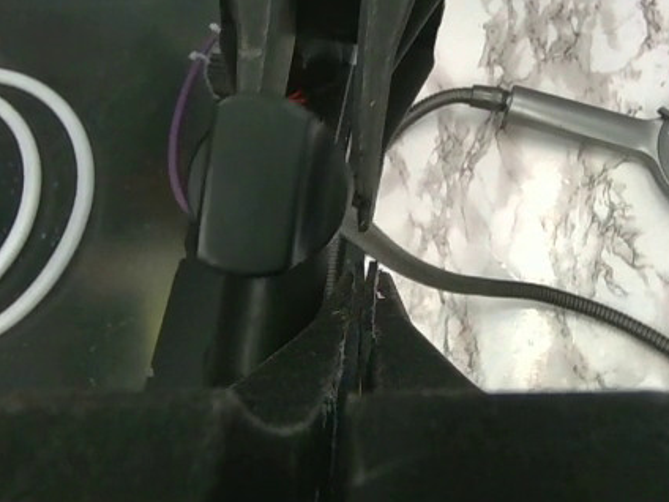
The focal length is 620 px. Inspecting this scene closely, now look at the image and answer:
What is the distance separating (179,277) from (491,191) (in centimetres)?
28.0

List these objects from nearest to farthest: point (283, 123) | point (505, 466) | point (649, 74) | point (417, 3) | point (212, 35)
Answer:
1. point (505, 466)
2. point (283, 123)
3. point (417, 3)
4. point (649, 74)
5. point (212, 35)

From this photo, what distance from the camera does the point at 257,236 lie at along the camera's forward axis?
0.089m

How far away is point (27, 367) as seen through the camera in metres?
0.552

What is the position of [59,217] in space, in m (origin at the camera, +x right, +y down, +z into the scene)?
(-0.246, -0.032, 0.579)

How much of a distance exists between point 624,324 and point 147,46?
50.8 centimetres

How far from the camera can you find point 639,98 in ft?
1.723

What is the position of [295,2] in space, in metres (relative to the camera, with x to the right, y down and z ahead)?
(-0.012, -0.076, 0.185)

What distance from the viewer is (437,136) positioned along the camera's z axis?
21.55 inches

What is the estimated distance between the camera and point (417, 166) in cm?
54.4

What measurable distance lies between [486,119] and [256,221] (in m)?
0.491

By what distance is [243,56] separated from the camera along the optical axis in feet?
0.466

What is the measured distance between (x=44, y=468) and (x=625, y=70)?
59.9cm

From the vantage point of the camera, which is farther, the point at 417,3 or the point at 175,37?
the point at 175,37

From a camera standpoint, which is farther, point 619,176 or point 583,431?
point 619,176

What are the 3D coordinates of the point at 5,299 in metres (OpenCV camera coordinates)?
(-0.284, 0.041, 0.567)

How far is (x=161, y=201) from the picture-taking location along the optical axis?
0.571 m

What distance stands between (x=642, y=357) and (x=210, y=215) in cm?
47.6

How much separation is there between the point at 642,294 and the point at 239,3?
450 millimetres

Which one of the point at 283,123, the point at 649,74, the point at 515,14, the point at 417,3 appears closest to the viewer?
the point at 283,123

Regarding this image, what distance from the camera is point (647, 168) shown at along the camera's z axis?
50.9cm

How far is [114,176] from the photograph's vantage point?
1.917 feet

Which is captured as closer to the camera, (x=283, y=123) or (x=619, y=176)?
(x=283, y=123)
